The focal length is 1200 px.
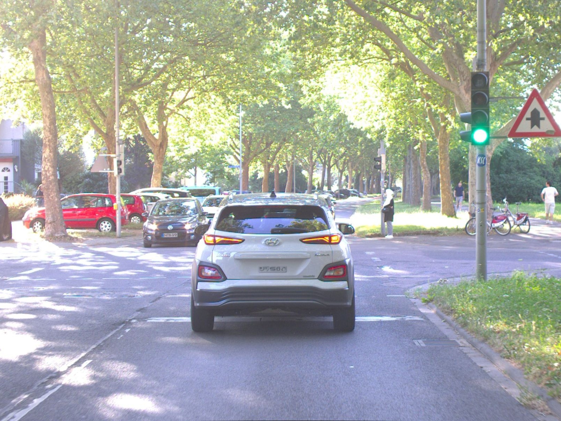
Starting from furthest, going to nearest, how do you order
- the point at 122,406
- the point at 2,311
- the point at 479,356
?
the point at 2,311, the point at 479,356, the point at 122,406

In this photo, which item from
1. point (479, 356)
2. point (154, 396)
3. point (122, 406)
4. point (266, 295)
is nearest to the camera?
point (122, 406)

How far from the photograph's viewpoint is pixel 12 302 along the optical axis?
690 inches

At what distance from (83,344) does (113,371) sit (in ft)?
6.56

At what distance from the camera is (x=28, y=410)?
865cm

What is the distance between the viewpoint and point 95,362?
11073 millimetres

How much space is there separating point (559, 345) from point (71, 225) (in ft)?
104

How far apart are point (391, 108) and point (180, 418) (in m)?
53.8

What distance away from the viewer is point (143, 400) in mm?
8947

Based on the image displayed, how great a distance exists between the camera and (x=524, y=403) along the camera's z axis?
29.1 feet

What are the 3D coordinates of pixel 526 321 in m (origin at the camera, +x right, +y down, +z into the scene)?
(2.65, 1.19, 12.90)

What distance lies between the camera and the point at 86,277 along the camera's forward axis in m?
22.7

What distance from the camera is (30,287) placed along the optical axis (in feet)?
67.8

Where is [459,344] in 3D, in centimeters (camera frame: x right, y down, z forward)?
(186, 139, 1251)

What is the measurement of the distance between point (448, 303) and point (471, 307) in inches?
60.2

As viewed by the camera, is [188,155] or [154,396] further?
[188,155]

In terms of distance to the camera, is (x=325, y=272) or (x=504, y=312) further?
(x=504, y=312)

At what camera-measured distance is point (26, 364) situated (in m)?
10.8

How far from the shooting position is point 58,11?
4118 cm

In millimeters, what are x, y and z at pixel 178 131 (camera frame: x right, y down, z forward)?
(-5342, -4135, 63079)

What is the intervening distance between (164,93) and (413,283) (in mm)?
37314

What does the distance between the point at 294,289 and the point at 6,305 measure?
21.2ft

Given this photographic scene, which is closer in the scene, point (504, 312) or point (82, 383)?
point (82, 383)
